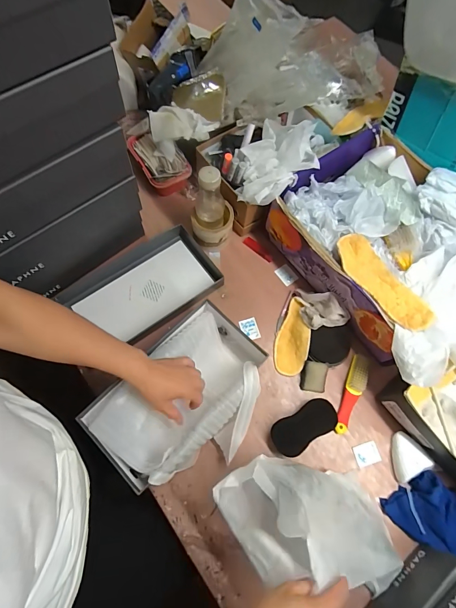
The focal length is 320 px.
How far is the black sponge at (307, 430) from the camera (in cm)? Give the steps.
Edge pixels: (273, 449), (333, 406)
Actual size: about 13.6 cm
Size in the image = sqrt((333 - 273)^2 + (449 - 406)^2) = 74 px
Distance = focal length * actual size / size in the image = 320 * 13.6 / 74 = 58.8 cm
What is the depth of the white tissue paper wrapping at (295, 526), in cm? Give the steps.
Edge pixels: (213, 489), (402, 567)
Actual size: about 30.7 cm
Size in the image = sqrt((402 - 213)^2 + (567 - 489)^2) = 204 px
Distance = focal length * actual size / size in the image = 320 * 30.7 / 204 = 48.2 cm
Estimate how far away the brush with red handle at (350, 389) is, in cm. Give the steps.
Edge pixels: (362, 355), (341, 434)
Actual size: about 15.9 cm
Size in the image = sqrt((362 - 341)^2 + (434 - 355)^2) = 82 px
Distance = focal length * actual size / size in the image = 320 * 15.9 / 82 = 62.0 cm
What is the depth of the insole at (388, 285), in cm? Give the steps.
Edge pixels: (339, 238), (424, 329)
Actual size: about 21.5 cm
Size in the image = sqrt((424 - 339)^2 + (329 - 238)^2) = 125 px
Distance = focal length * actual size / size in the image = 320 * 21.5 / 125 = 55.0 cm
